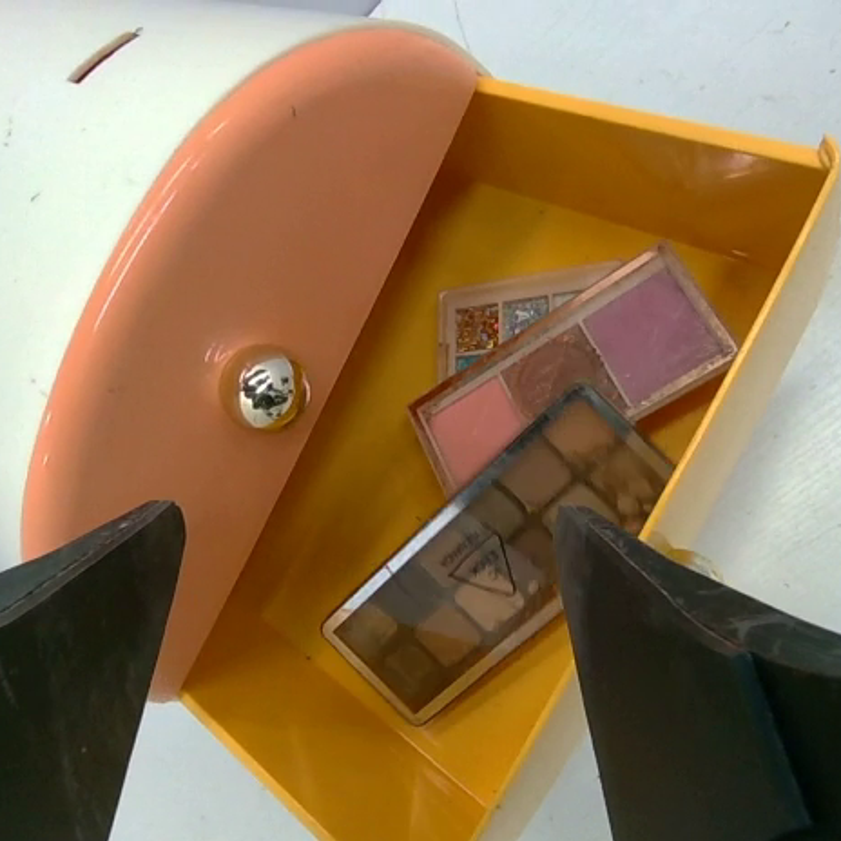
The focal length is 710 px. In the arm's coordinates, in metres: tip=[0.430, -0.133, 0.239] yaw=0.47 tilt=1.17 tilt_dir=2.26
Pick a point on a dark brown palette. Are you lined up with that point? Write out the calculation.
Dark brown palette: pixel (504, 544)
Where the gripper would land, going straight down: (519, 555)
Error right in the image ≈ -0.005 m
Error up in the image ≈ 0.004 m
Image right, in the arm's axes = (cos(yaw), sin(yaw)) = (cos(0.47), sin(0.47)) = (0.892, 0.453)
Image up, in the arm's axes = (-sin(yaw), cos(yaw)) = (-0.453, 0.892)
Move = error right * image right + error up * image up = -0.005 * (0.892, 0.453) + 0.004 * (-0.453, 0.892) = (-0.006, 0.001) m
Target = tip + move = (0.430, -0.133) + (-0.006, 0.001) = (0.424, -0.132) m
Distance to move = sqrt((-0.006)^2 + 0.001^2) = 0.006 m
Lined up (within 0.02 m)? 0.006 < 0.02, so yes
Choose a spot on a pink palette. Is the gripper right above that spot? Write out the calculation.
Pink palette: pixel (577, 363)
Where the gripper would land, going straight down: (519, 555)
Error right in the image ≈ 0.023 m
Error up in the image ≈ 0.062 m
Image right, in the arm's axes = (cos(yaw), sin(yaw)) = (cos(0.47), sin(0.47)) = (0.892, 0.453)
Image up, in the arm's axes = (-sin(yaw), cos(yaw)) = (-0.453, 0.892)
Move = error right * image right + error up * image up = 0.023 * (0.892, 0.453) + 0.062 * (-0.453, 0.892) = (-0.008, 0.066) m
Target = tip + move = (0.430, -0.133) + (-0.008, 0.066) = (0.422, -0.067) m
Distance to move = sqrt((-0.008)^2 + 0.066^2) = 0.066 m
Lined up (within 0.02 m)? 0.066 >= 0.02, so no
